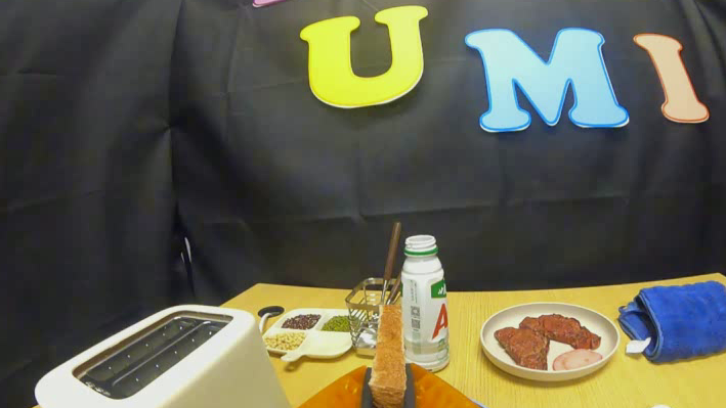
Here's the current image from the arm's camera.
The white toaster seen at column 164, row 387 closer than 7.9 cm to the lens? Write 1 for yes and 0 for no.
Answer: 0
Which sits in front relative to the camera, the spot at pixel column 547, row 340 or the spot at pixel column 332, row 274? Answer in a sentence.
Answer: The spot at pixel column 547, row 340 is nearer.
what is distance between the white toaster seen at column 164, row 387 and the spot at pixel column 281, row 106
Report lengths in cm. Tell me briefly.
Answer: Around 75.9 cm.
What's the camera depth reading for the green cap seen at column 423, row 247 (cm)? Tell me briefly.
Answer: Estimated at 38.0 cm.
